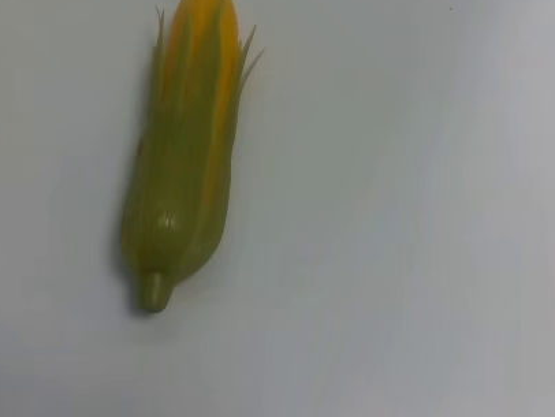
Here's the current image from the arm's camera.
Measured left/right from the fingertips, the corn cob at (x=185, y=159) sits 5.4cm left.
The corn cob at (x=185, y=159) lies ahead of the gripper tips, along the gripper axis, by 24.9cm.
